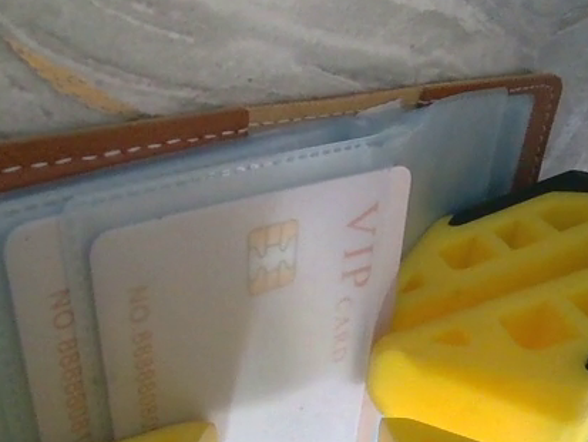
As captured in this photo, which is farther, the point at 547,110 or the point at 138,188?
the point at 547,110

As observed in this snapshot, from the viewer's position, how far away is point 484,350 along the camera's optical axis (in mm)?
94

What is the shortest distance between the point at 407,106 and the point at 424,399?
55 mm

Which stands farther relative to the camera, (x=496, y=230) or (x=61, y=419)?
(x=496, y=230)

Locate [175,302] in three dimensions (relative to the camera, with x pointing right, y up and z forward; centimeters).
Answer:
(-1.7, -1.2, 7.8)

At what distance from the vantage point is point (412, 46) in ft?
0.350

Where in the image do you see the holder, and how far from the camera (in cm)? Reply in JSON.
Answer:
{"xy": [37, 167], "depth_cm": 6.5}

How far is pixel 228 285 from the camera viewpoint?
3.25 inches

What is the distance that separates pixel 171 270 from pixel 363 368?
2.03 inches

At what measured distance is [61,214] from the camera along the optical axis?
0.064m

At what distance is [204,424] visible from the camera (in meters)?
0.085

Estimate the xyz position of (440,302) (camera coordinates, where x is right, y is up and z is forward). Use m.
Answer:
(0.028, -0.016, 0.108)

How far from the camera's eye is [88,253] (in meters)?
0.068

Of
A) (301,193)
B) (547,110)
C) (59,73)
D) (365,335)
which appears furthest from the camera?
(547,110)

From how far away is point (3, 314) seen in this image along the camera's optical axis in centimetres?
6.4

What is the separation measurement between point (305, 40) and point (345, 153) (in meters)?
0.019

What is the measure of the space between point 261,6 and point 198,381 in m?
0.057

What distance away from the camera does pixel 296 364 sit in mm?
98

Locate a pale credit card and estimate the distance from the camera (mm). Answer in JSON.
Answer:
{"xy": [251, 324], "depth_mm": 88}
